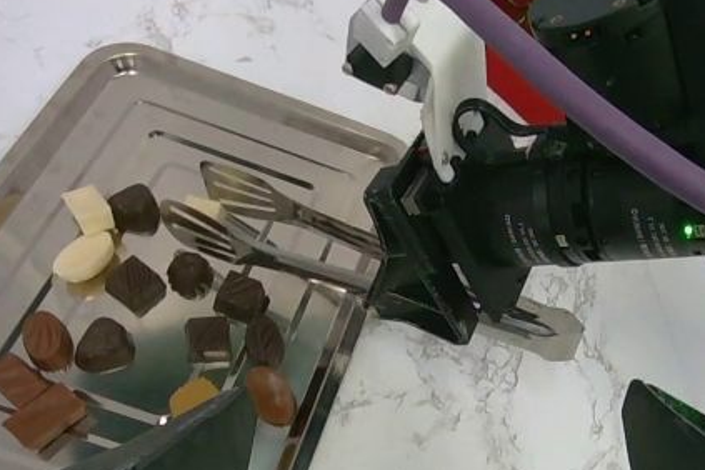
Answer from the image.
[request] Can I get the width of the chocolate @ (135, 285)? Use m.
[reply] ~0.03 m
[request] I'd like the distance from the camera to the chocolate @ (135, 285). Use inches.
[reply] ~16 in
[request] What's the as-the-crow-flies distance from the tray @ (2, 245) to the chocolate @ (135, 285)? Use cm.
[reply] ~9 cm
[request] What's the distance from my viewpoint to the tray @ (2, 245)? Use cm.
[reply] ~41 cm
